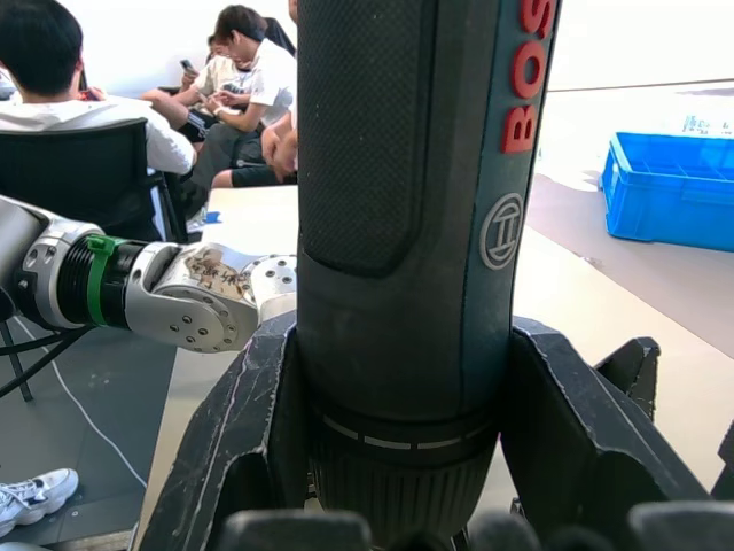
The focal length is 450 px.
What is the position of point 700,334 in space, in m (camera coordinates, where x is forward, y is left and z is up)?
(0.356, -0.266, -0.049)

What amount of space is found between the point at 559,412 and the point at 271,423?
0.130ft

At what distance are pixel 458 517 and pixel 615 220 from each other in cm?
54.1

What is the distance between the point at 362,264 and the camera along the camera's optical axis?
2.43 inches

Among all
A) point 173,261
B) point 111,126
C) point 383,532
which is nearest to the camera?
point 383,532

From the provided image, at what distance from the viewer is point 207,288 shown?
259 mm

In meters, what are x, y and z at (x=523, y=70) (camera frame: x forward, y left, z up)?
(0.057, -0.020, 0.026)

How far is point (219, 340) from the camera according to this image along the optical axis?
270mm

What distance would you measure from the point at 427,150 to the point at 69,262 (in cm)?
27.2

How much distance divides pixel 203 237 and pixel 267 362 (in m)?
0.520

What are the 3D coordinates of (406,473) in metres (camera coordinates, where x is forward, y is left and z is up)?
(0.074, -0.007, -0.033)

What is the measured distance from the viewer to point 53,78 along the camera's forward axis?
3.410 ft

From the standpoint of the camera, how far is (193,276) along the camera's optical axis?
10.31 inches

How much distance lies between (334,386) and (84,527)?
1.138 meters

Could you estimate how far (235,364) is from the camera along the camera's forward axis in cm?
7.2

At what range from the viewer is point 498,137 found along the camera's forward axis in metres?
0.058

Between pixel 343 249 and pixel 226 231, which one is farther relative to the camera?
pixel 226 231

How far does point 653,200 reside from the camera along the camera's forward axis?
1.640 feet

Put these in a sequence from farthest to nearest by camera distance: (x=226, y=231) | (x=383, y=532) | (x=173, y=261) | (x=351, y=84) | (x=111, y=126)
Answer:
1. (x=111, y=126)
2. (x=226, y=231)
3. (x=173, y=261)
4. (x=383, y=532)
5. (x=351, y=84)

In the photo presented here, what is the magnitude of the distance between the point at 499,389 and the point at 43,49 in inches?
50.94

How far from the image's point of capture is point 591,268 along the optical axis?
47.4cm

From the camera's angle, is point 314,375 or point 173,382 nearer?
point 314,375

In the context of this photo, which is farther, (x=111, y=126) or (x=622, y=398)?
(x=111, y=126)
